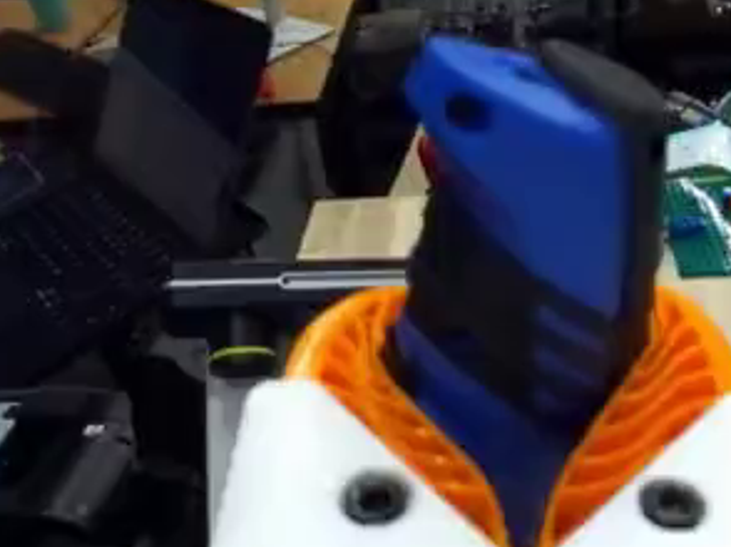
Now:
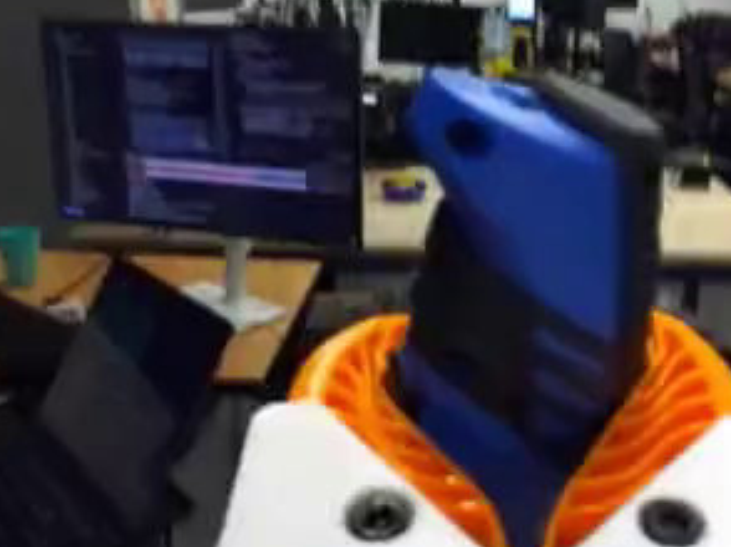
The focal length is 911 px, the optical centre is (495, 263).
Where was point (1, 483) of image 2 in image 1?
[71, 220]
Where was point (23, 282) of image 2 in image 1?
[57, 26]
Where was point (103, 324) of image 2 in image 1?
[137, 46]
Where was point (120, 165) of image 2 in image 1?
out of view
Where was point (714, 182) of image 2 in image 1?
out of view
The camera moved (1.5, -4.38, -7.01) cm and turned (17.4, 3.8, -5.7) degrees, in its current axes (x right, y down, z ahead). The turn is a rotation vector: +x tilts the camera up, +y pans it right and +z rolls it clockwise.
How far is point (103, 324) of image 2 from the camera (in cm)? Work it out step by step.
Match in image 1: (137, 46)
Lens distortion: small
Corrected for the turn = (137, 46) rotated by (-17.4, -3.8, 5.7) degrees = (87, 287)
Shift in y = 287 - 324 = -37 px
Pixels from centre = 287 - 263 = 24 px
Depth = (focal length * move down - pixels from centre * move ahead) / shift = (911 * (-4.38) - 24 * (-7.01)) / (-37) = (-3990.18 - (-168.24)) / (-37) = -3821.94 / (-37) = 103.3 cm
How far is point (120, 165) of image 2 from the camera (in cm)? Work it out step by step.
Match in image 1: out of view, so can't triangulate
Depth by eye ≈ 165.7 cm
